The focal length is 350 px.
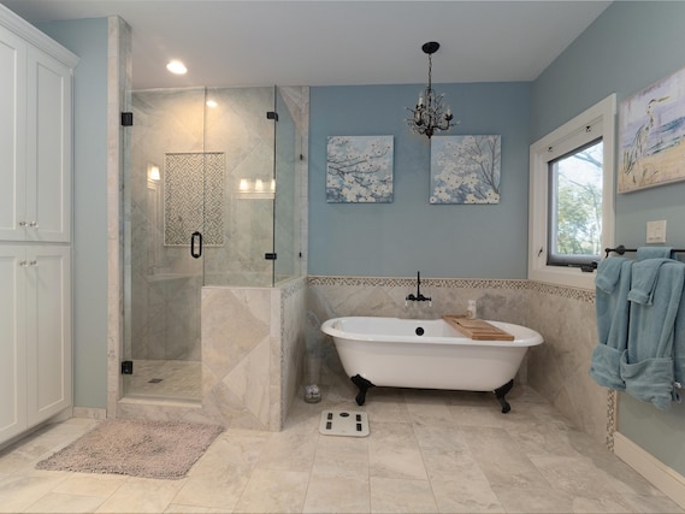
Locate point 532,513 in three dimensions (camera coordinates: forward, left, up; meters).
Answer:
(1.53, -0.81, -1.10)

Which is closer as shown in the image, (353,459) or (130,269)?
(353,459)

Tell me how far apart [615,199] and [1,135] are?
11.1 ft

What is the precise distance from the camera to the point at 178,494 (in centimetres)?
156

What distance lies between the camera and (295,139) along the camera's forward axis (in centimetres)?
296

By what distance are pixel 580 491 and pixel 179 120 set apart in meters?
3.35

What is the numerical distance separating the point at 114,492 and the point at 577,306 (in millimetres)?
2860

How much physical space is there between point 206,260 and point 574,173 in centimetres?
276

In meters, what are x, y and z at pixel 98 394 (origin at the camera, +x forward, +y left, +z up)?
(2.23, 1.61, -0.90)

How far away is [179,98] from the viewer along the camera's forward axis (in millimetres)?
2646

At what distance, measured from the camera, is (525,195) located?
3075 millimetres

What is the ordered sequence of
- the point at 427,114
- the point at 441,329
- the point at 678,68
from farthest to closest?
the point at 441,329 → the point at 427,114 → the point at 678,68

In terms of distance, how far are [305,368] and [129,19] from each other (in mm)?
2819

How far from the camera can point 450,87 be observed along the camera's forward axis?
3074 millimetres

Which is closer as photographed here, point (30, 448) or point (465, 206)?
point (30, 448)

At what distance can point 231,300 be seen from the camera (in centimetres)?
219

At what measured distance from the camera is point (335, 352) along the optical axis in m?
3.11

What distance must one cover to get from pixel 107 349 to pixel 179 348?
0.73m

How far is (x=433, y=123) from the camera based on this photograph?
7.59 ft

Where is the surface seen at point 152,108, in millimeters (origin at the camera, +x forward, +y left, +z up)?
(2604, 1453, 1129)

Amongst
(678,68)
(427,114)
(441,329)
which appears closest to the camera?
(678,68)

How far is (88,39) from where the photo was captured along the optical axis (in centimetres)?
220

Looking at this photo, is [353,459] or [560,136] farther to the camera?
[560,136]
